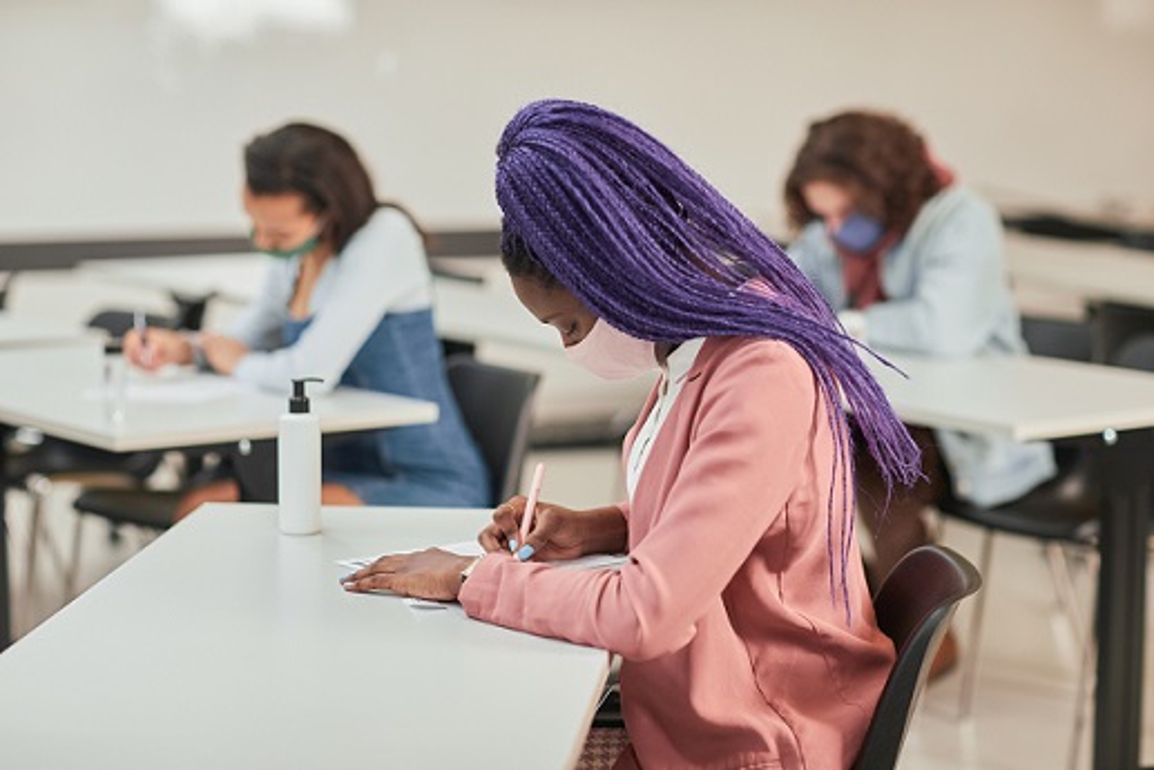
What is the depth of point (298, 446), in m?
2.297
